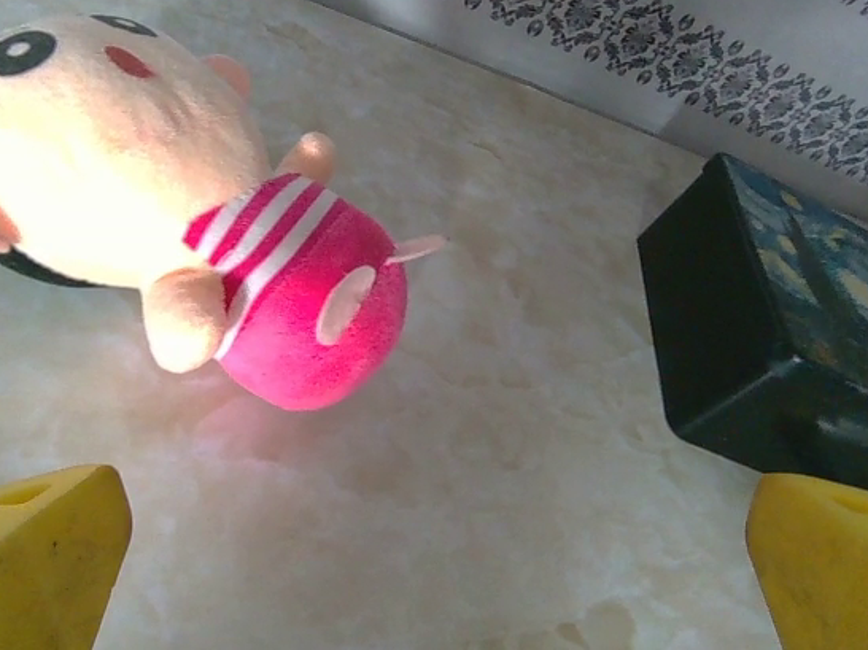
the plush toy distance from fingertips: 6.1 in.
